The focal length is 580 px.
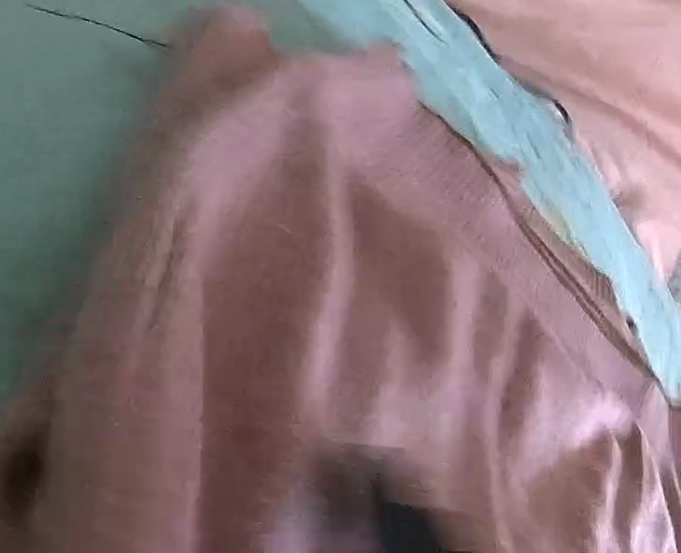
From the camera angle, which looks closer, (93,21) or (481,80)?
(93,21)

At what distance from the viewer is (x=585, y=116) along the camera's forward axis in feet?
1.536

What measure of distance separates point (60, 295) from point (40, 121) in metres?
0.060

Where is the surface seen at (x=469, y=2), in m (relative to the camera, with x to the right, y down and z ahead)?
(0.116, -0.230, 0.440)

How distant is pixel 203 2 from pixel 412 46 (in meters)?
0.163

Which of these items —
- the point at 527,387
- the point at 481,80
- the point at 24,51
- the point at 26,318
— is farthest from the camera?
the point at 481,80

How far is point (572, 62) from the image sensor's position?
44.7 centimetres

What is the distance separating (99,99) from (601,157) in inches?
17.74

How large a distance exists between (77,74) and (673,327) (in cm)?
59.1

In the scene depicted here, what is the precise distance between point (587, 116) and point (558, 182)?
0.086 meters

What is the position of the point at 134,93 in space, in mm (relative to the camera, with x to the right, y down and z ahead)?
(-71, -66, 187)

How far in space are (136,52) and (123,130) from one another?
46 millimetres

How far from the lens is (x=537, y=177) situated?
0.412m

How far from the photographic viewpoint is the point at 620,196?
1.663 feet

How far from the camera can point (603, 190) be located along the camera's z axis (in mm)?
502

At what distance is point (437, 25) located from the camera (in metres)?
0.411

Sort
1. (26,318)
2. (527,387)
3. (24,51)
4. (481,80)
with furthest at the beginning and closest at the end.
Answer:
(481,80) → (527,387) → (24,51) → (26,318)

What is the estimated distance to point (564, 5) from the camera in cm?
42.5

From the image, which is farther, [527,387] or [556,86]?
[556,86]

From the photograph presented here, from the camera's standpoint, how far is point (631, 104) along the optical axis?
457 mm

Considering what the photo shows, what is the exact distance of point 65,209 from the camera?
142 millimetres

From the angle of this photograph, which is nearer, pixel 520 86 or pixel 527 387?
pixel 527 387

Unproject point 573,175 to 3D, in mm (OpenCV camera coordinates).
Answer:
(209, -90, 477)
